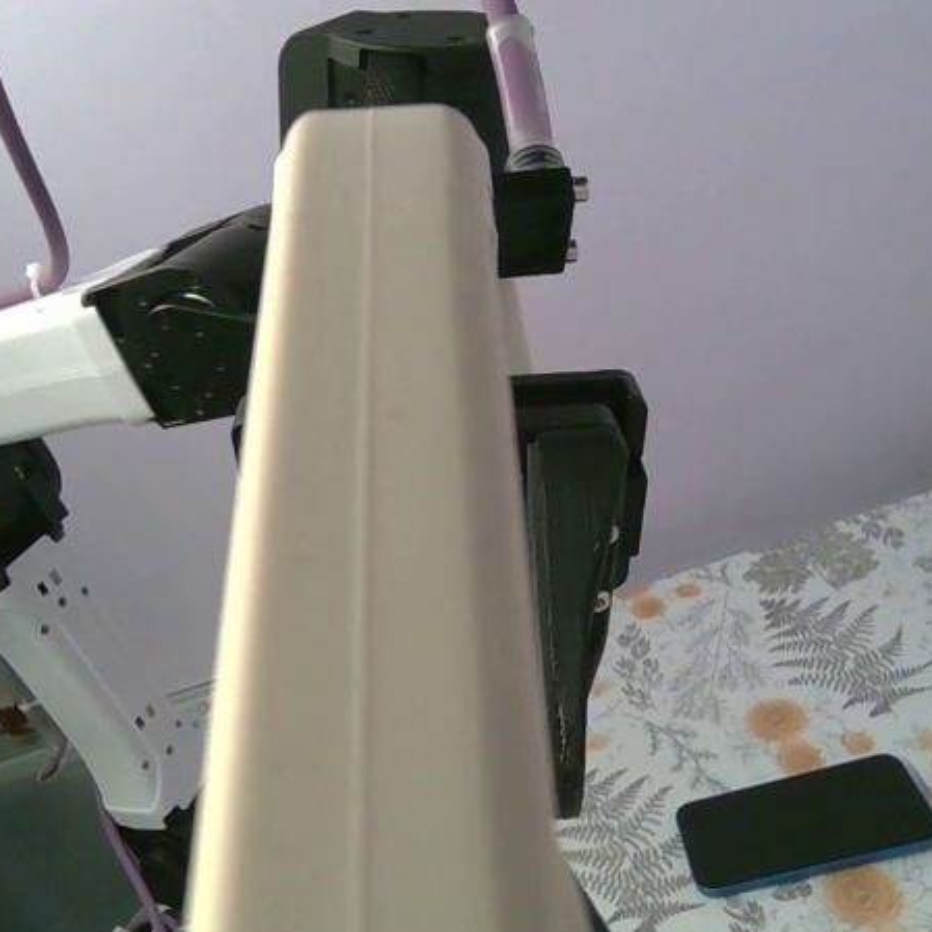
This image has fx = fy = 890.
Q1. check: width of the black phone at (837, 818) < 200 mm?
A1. yes

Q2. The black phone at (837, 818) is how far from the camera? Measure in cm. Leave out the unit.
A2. 55.4

